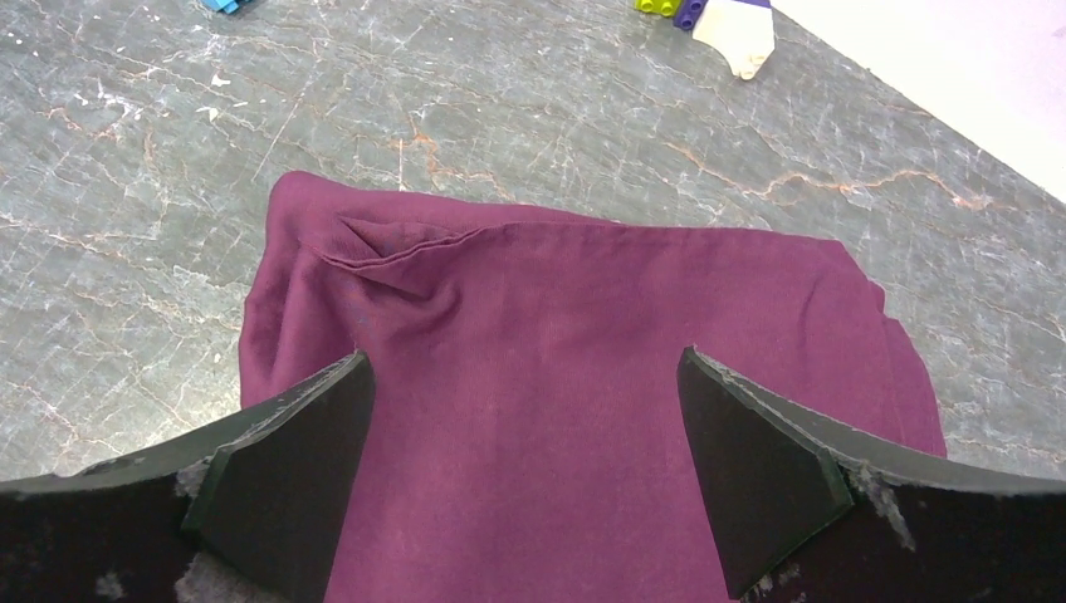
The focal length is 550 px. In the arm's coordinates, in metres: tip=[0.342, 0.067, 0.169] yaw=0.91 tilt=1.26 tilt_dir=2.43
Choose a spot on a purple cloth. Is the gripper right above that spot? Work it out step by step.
Purple cloth: at (523, 313)
Going straight down, the gripper lands at: (487, 422)
Offset right in the picture: about 0.015 m
Offset up in the picture: about 0.049 m
Picture right, in the arm's axes = (cos(yaw), sin(yaw)) = (cos(0.91), sin(0.91)) = (0.614, 0.790)
Picture up, in the arm's axes = (-sin(yaw), cos(yaw)) = (-0.790, 0.614)
Move = offset right * picture right + offset up * picture up = 0.015 * (0.614, 0.790) + 0.049 * (-0.790, 0.614) = (-0.030, 0.042) m
New position = tip + move = (0.342, 0.067) + (-0.030, 0.042) = (0.312, 0.109) m
Length of the move = sqrt((-0.030)^2 + 0.042^2) = 0.052 m
Lined up (within 0.02 m)? 0.052 >= 0.02, so no
